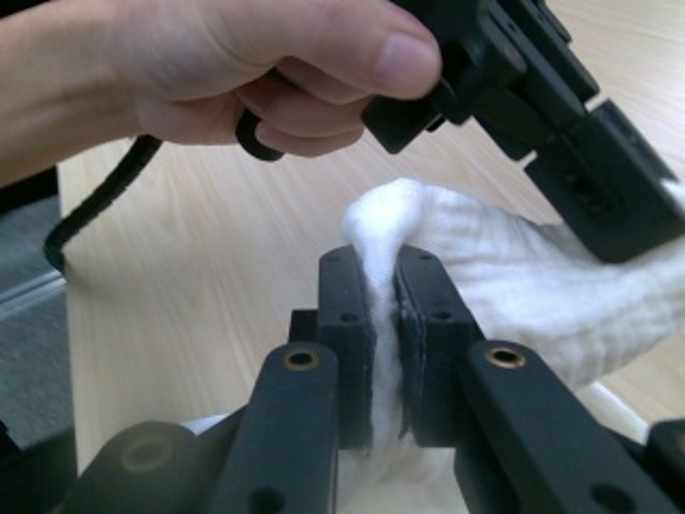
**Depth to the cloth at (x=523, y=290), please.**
112 mm

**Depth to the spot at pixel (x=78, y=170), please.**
378 mm

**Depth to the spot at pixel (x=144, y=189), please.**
348 mm

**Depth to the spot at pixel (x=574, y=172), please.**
126 mm

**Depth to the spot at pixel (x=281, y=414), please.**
58 mm

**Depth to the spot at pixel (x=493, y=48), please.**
109 mm

